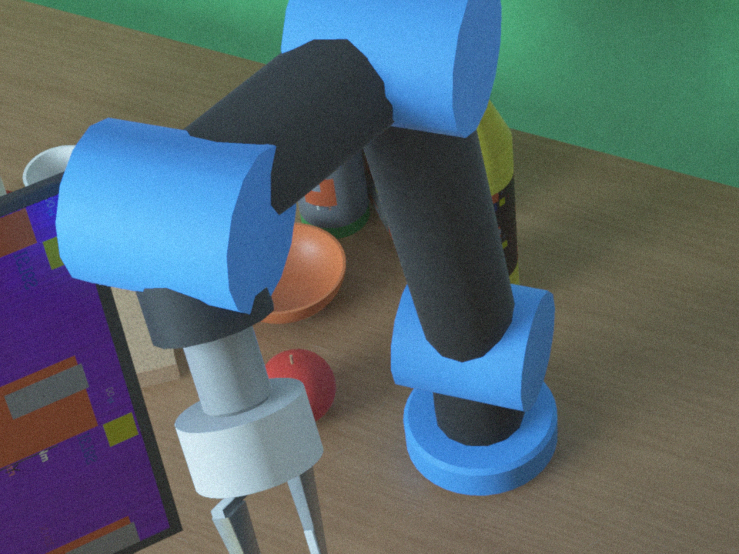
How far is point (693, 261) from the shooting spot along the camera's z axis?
156.7 cm

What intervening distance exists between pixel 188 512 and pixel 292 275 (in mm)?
285

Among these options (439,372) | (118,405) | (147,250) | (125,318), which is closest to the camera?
(147,250)

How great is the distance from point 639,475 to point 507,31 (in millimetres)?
656

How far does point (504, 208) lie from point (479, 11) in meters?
0.477

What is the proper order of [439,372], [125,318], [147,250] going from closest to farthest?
[147,250], [439,372], [125,318]

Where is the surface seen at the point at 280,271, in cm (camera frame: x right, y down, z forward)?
(-5.4, -0.4, 100.7)

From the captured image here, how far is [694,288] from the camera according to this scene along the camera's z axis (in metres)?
1.543

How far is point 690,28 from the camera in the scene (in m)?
1.745

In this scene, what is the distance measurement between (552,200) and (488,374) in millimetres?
385

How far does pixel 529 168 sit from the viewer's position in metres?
1.683

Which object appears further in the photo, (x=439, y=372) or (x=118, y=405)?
(x=439, y=372)

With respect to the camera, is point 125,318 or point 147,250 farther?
point 125,318

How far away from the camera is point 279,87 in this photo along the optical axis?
974 mm

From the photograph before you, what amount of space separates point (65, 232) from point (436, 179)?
258 mm

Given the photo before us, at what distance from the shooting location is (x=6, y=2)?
198.3cm

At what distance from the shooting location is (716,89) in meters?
1.785

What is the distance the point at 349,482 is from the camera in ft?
4.666

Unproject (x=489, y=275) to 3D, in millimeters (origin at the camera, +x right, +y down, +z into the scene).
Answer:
(88, -1, 1217)

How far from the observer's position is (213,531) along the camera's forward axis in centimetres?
140.0

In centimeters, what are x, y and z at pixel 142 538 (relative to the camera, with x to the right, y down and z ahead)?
(-16.8, 19.4, 122.7)

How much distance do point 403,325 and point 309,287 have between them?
282 millimetres
